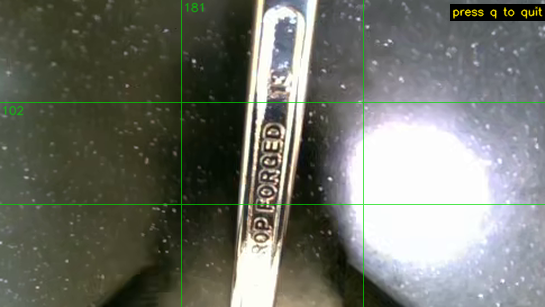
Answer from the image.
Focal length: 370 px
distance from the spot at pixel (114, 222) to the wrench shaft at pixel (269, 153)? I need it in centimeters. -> approx. 4.6 cm
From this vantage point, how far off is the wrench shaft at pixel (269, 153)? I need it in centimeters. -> approx. 9.0 cm
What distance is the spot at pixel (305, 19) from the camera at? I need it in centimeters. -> approx. 8.2 cm
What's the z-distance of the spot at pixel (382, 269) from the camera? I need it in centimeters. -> approx. 10.1 cm
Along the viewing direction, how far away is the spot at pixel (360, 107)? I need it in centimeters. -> approx. 8.9 cm
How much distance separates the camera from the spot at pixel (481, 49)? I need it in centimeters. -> approx. 8.7 cm
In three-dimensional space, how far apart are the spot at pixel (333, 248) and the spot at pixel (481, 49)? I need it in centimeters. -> approx. 5.9 cm
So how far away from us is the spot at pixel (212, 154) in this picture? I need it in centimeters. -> approx. 9.0 cm
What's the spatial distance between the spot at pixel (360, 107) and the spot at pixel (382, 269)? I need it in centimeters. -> approx. 4.5 cm
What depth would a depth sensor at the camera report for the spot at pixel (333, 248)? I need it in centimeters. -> approx. 9.9 cm
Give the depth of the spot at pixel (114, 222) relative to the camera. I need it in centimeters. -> approx. 9.5 cm
